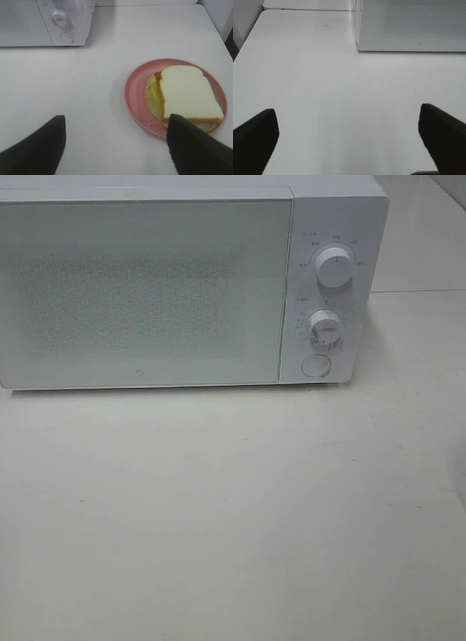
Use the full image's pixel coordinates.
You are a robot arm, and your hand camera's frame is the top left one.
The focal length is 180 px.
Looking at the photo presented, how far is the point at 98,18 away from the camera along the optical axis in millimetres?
643

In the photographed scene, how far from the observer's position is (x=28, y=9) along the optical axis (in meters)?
0.444

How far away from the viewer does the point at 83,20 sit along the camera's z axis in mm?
499

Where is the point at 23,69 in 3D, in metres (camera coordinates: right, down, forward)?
(-0.252, -0.029, 0.497)

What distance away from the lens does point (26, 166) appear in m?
0.069

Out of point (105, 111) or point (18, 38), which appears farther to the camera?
point (18, 38)

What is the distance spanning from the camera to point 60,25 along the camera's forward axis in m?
0.454

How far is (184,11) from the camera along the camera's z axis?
2.124ft

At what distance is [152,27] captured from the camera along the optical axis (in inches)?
23.34

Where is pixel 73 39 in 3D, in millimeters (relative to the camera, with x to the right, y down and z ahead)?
(-119, -115, 506)

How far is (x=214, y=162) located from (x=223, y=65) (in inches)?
18.70

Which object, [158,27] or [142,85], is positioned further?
[158,27]

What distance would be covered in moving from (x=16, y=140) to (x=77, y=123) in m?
0.125

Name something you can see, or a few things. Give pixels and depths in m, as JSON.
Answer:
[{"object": "sandwich", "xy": [187, 93], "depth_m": 0.357}, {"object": "round pink plate", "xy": [137, 94], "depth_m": 0.420}]

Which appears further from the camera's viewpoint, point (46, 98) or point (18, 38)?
point (18, 38)

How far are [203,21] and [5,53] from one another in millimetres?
631

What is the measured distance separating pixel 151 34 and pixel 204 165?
528 mm

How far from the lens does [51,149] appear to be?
3.76 inches
